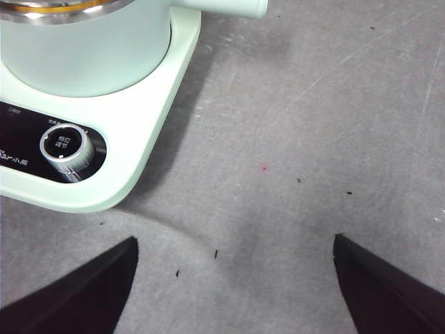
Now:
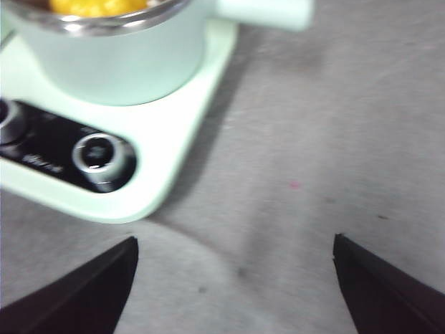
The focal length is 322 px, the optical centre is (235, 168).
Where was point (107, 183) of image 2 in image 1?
[74, 172]
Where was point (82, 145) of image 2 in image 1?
[49, 136]
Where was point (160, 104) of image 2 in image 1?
[126, 93]
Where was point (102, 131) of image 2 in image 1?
[68, 121]
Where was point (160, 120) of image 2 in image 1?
[127, 109]
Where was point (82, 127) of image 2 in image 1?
[49, 118]
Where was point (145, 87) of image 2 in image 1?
[109, 76]
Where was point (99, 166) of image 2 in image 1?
[66, 156]
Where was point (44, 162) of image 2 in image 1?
[10, 155]
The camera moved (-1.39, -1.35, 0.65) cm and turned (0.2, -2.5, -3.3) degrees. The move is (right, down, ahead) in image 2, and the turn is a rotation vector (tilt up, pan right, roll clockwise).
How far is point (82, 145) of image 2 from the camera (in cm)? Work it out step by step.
In image 1: (49, 136)
Lens distortion: small
Corrected for the turn = (49, 136) rotated by (-0.2, 2.5, 3.3) degrees = (69, 128)
Shift in y = 128 − 145 = -17 px
Pixels from centre = 128 − 168 = -40 px
Depth = (focal length × move down − pixels from centre × move ahead) ÷ shift = (322 × (-1.35) − (-40) × 0.65) ÷ (-17) = (-434.7 − (-26)) ÷ (-17) = -408.7 ÷ (-17) = 24.0 cm
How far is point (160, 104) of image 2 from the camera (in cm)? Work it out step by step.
In image 1: (126, 93)
Lens distortion: small
Corrected for the turn = (126, 93) rotated by (-0.2, 2.5, 3.3) degrees = (146, 90)
Shift in x = 146 − 160 = -14 px
Pixels from centre = 146 − 235 = -89 px
Depth = (focal length × move right − pixels from centre × move ahead) ÷ shift = (322 × (-1.39) − (-89) × 0.65) ÷ (-14) = (-447.58 − (-57.85)) ÷ (-14) = -389.73 ÷ (-14) = 27.8 cm
